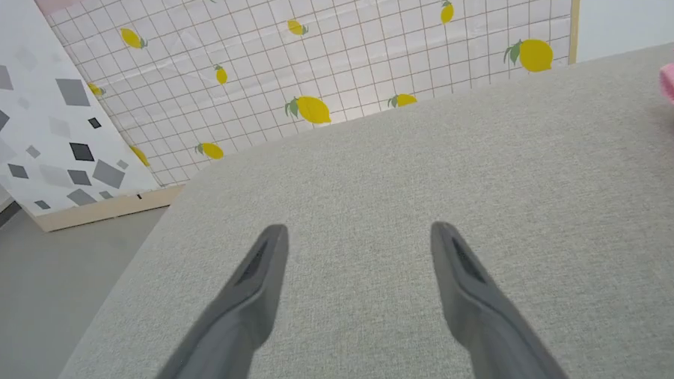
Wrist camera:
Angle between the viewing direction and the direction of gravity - 53°
